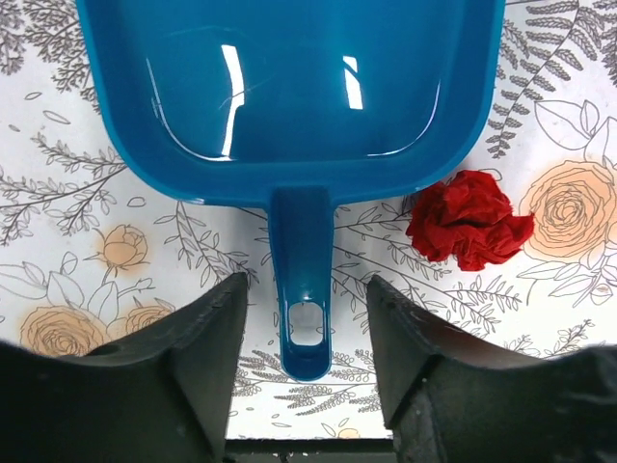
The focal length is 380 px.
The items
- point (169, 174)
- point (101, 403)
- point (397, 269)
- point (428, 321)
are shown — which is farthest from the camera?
point (397, 269)

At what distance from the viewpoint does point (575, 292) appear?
0.155m

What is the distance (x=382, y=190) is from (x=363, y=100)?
0.032 m

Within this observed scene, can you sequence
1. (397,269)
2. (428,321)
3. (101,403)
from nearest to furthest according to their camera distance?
(101,403)
(428,321)
(397,269)

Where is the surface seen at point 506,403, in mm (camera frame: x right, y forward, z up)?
(26, 49, -22)

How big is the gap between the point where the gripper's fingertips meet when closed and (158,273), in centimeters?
5.9

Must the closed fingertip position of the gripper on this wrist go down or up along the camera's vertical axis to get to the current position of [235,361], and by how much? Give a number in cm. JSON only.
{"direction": "down", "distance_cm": 2.5}

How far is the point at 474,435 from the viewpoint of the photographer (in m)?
0.059

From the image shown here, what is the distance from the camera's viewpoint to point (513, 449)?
5.0 cm

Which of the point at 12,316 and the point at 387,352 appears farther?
the point at 12,316

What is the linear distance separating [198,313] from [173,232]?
5.6 centimetres

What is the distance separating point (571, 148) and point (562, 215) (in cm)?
2.6

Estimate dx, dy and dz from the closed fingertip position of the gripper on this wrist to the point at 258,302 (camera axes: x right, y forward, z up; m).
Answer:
(-0.019, 0.007, -0.009)

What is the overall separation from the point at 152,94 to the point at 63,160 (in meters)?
0.045

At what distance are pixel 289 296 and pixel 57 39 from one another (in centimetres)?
11.7

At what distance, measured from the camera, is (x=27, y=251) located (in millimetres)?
149

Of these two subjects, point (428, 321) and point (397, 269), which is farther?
point (397, 269)

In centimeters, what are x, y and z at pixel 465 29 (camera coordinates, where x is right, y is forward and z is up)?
(4.8, 11.6, 6.4)

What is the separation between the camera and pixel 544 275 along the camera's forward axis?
5.98 inches

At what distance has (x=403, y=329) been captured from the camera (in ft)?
0.308

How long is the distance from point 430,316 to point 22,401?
0.287 feet

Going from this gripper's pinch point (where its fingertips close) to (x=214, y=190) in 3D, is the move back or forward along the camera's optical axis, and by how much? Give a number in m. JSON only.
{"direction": "back", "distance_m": 0.029}

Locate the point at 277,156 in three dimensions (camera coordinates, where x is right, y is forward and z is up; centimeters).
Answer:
(-1.2, 13.3, 2.8)

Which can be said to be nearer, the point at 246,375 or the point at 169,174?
the point at 169,174

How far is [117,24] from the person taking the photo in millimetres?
113

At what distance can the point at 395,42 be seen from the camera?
12.1cm

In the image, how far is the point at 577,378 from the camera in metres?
0.038
